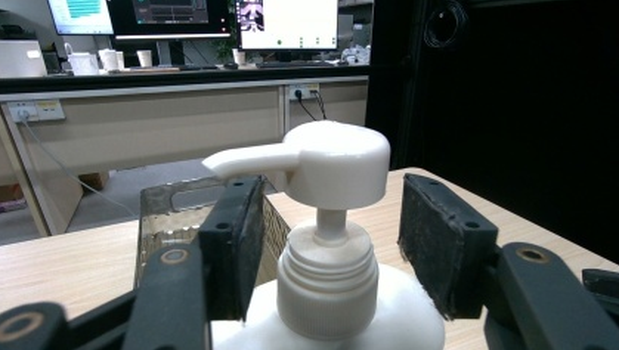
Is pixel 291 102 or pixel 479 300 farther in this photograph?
pixel 291 102

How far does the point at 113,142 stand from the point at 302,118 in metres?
0.93

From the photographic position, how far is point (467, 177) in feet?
4.39

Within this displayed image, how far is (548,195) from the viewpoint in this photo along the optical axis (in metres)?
1.08

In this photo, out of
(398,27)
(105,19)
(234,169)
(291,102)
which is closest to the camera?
(234,169)

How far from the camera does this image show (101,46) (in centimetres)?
359.1

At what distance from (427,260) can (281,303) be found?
43mm

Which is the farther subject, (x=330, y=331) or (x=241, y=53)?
(x=241, y=53)

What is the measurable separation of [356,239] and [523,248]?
40 millimetres

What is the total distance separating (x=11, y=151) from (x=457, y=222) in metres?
1.75

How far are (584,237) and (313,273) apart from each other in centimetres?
128.6

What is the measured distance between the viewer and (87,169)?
4.754 ft

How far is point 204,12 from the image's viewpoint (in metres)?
1.72

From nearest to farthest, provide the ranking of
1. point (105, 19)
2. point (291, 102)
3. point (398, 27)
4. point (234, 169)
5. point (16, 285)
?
point (234, 169), point (16, 285), point (398, 27), point (291, 102), point (105, 19)

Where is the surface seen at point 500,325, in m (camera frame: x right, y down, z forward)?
(0.041, 0.032, 0.068)

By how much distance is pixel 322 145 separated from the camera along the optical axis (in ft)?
0.26

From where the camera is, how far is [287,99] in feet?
5.55

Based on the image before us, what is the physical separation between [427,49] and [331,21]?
75.5 cm

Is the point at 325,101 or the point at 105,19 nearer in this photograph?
the point at 325,101

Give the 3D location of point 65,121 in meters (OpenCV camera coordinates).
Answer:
(-1.029, -0.225, 1.342)

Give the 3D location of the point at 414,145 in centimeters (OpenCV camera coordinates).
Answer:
(48.7, -13.7, 149.0)

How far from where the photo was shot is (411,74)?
4.525 feet

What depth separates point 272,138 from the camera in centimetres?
178.6
